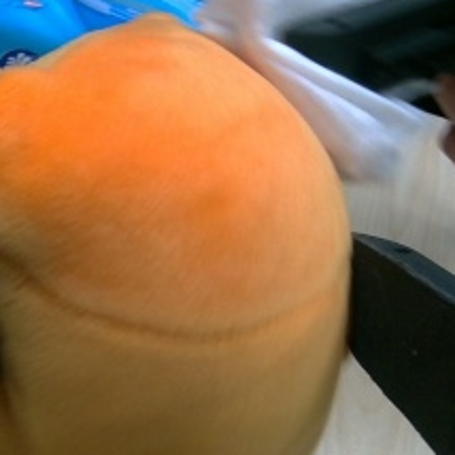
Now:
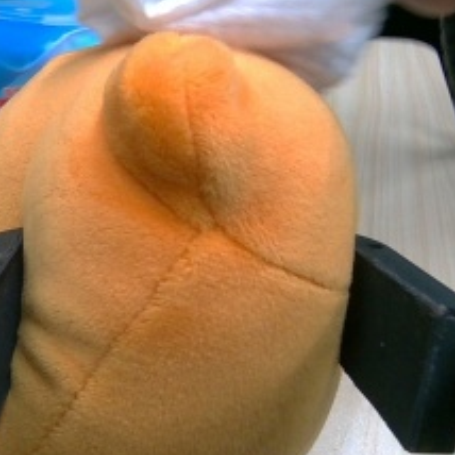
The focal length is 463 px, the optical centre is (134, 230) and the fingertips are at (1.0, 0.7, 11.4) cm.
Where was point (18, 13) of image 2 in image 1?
[127, 13]
